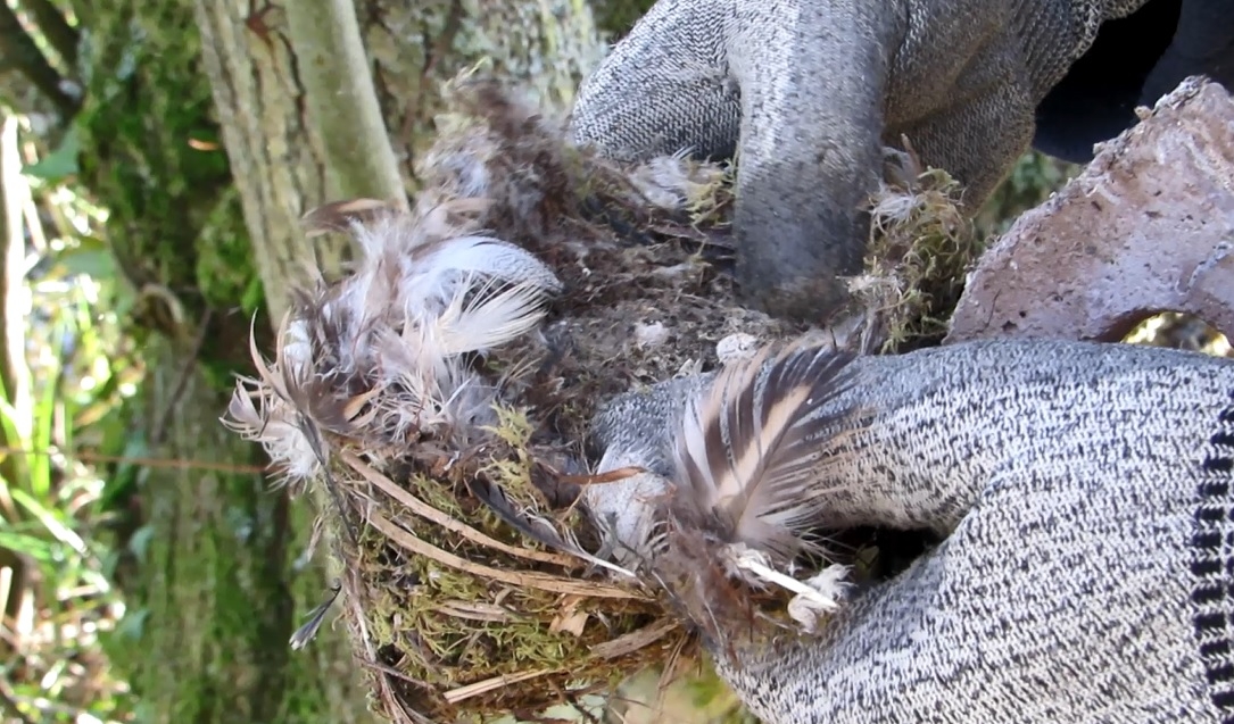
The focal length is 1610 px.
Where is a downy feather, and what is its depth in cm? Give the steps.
Position in the image: (760, 450)
Edge pixels: (721, 541), (810, 347)
Apparent size = √((810 - 721)² + (541 - 347)²) = 213 px
Actual size ≈ 3.2 cm
Depth = focal length × actual size / apparent size = 1610 × 3.2 / 213 = 24.2 cm
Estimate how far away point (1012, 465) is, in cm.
22.4
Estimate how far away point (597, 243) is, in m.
0.305
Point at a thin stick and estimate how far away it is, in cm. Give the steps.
Position in the image: (497, 574)
Edge pixels: (369, 522), (651, 598)
Apparent size = √((651 - 369)² + (598 - 522)²) = 292 px
Actual size ≈ 4.6 cm
Depth = focal length × actual size / apparent size = 1610 × 4.6 / 292 = 25.4 cm
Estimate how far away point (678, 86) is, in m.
0.343
